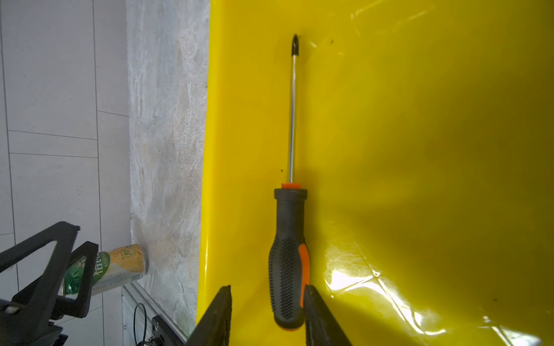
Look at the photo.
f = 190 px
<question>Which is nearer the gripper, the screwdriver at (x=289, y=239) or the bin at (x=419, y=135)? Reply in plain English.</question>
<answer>Between the bin at (x=419, y=135) and the screwdriver at (x=289, y=239), my fingertips are closest to the screwdriver.</answer>
